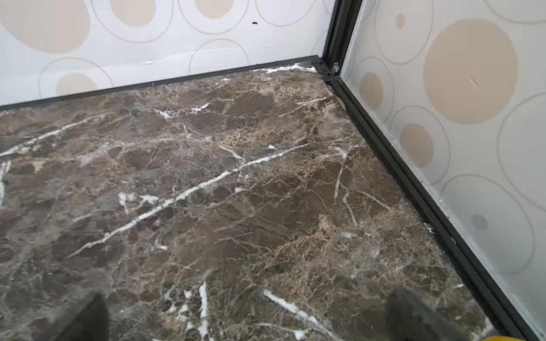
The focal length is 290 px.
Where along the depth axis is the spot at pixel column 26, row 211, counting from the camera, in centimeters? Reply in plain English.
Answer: 28.1 centimeters.
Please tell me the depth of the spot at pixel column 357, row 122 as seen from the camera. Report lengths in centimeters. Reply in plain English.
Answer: Its depth is about 40.9 centimeters.
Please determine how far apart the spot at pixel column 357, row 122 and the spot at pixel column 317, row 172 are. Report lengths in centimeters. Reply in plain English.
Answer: I'd say 11.3 centimeters.
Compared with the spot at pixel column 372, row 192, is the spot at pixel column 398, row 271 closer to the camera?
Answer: Yes.
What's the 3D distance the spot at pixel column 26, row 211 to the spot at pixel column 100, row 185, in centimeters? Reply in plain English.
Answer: Somewhere around 7.3 centimeters.
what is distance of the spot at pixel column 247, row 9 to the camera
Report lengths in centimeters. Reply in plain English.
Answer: Somewhere near 41.3 centimeters.
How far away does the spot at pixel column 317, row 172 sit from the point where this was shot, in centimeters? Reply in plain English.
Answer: Depth: 34.4 centimeters.
